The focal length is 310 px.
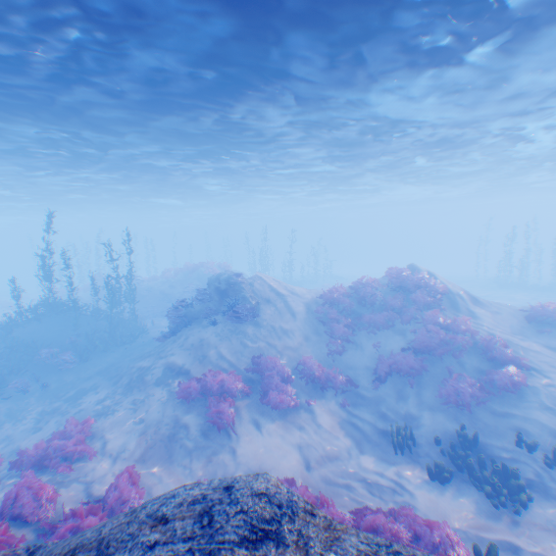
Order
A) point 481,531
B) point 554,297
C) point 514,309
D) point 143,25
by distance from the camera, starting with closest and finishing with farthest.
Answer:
1. point 481,531
2. point 143,25
3. point 514,309
4. point 554,297

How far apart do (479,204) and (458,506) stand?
77302 millimetres

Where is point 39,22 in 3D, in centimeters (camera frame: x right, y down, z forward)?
(-666, -714, 841)

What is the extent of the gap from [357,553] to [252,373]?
10201 mm

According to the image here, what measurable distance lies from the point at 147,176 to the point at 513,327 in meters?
28.7

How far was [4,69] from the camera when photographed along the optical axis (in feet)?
34.3

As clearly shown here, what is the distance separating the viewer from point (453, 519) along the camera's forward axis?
8.40 meters

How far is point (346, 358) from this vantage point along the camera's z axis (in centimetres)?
1517

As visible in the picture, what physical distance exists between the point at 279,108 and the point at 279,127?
2629 mm

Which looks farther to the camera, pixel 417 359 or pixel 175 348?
pixel 175 348

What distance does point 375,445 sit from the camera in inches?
448

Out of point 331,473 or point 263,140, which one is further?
point 263,140

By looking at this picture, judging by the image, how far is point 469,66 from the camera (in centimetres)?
1226

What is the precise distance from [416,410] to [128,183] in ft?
102

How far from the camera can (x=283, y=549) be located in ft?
10.6

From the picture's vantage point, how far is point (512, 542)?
7.59 metres

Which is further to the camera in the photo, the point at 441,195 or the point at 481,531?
the point at 441,195

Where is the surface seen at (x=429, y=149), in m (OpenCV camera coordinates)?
(11.15, -9.55, 23.84)

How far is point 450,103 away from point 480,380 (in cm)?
1287

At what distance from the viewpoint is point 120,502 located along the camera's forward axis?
7.52 meters

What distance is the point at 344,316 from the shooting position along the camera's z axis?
55.7ft

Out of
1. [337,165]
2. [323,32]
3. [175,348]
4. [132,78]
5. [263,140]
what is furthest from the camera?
[337,165]

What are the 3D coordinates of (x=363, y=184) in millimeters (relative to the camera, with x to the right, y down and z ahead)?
(10155, -11211, 38227)
